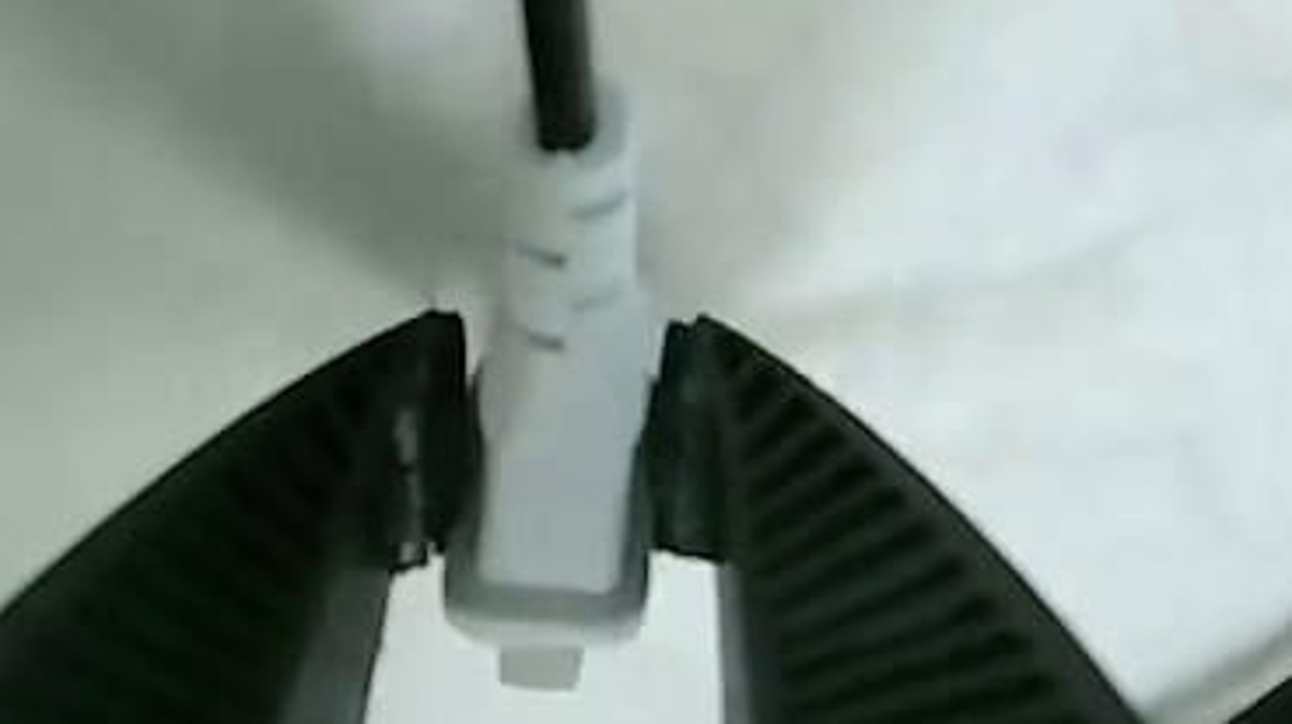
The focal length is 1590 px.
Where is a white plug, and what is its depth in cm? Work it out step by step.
Position in the image: (551, 547)
Edges: (477, 384), (648, 393)
Span in the image = √((648 - 477)² + (393 - 384)²) = 171 px
Actual span ≈ 1.3 cm
Depth = focal length · actual span / span in the image = 1590 · 1.3 / 171 = 12.1 cm
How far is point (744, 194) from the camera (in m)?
0.12
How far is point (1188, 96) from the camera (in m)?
0.12
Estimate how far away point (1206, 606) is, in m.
0.14
